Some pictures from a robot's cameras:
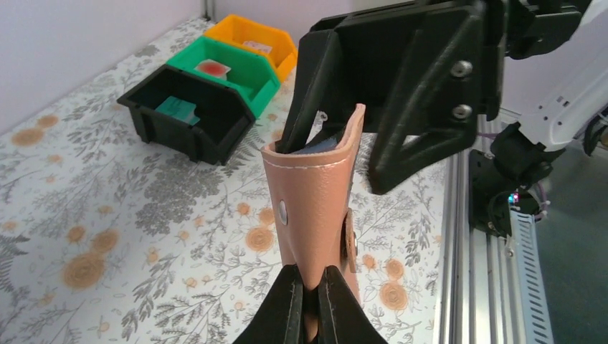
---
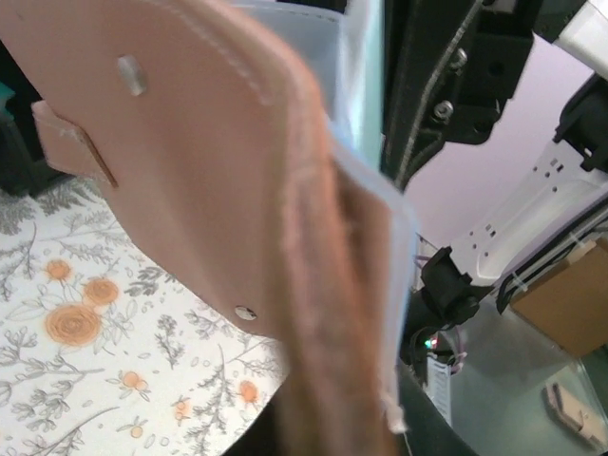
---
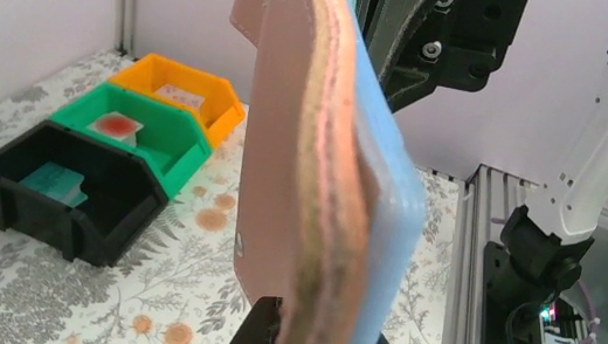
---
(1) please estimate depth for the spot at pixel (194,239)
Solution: 63.3 cm
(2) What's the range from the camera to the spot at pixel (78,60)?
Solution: 89.4 cm
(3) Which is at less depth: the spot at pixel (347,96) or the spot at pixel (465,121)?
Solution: the spot at pixel (347,96)
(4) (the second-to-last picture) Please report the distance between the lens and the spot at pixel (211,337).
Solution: 42.1 cm
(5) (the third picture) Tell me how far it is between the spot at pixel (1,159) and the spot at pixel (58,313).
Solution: 18.7 cm
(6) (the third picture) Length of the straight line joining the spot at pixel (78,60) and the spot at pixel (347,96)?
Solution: 93.9 cm
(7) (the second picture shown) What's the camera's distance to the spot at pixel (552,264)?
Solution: 82.5 cm
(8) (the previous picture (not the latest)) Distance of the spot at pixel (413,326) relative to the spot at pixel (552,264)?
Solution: 45.2 cm
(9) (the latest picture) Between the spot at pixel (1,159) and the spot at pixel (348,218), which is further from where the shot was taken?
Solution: the spot at pixel (1,159)
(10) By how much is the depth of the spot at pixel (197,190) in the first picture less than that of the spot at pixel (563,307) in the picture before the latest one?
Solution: 38.1 cm
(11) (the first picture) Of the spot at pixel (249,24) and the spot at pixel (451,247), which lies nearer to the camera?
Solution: the spot at pixel (451,247)
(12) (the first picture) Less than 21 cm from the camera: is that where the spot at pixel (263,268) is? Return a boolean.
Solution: false
